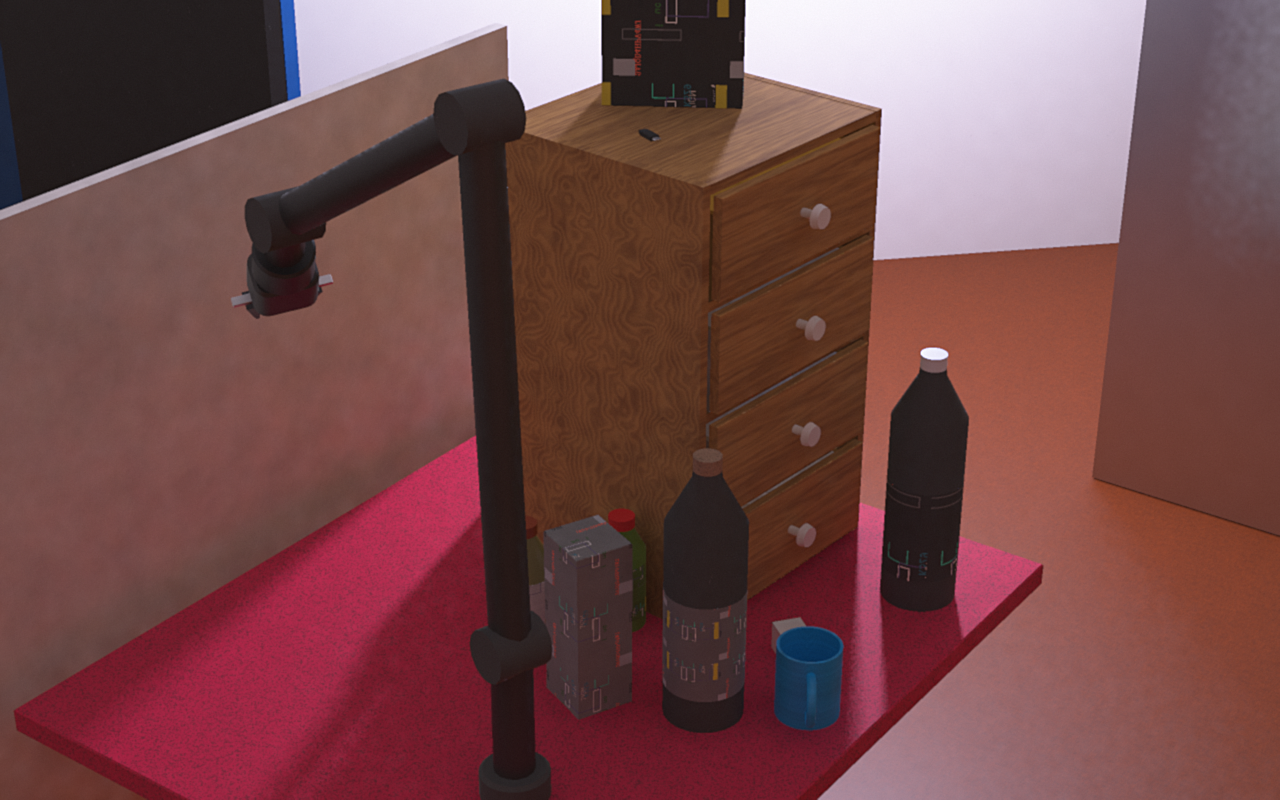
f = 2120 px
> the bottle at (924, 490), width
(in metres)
0.09
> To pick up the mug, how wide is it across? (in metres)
0.07
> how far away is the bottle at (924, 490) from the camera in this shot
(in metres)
2.39
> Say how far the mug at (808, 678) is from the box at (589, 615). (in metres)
0.24
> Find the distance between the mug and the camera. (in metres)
2.21
